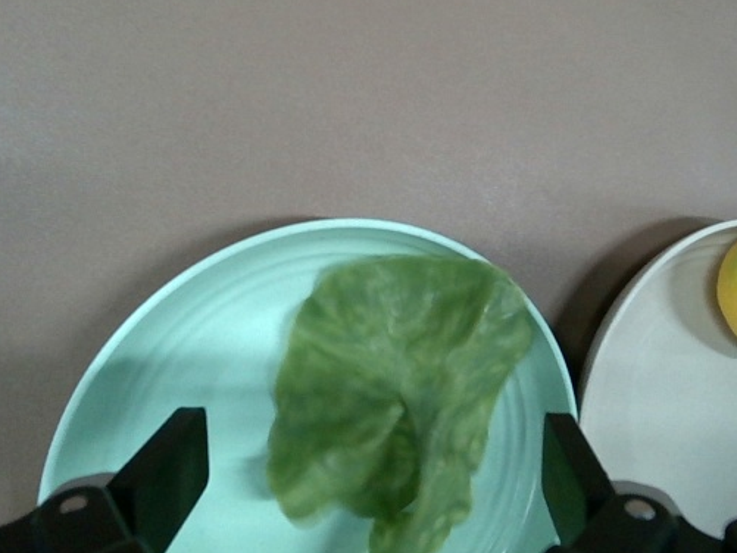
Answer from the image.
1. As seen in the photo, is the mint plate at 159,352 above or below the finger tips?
In the photo, the mint plate at 159,352 is above the finger tips.
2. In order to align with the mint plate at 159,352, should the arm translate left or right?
Left for the mint plate at 159,352.
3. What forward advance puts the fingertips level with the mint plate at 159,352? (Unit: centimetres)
Around 2.4cm forward.
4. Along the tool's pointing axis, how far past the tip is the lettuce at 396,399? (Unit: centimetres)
4.7cm from the fingertips.
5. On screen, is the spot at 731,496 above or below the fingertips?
The spot at 731,496 appears below the fingertips in the image.
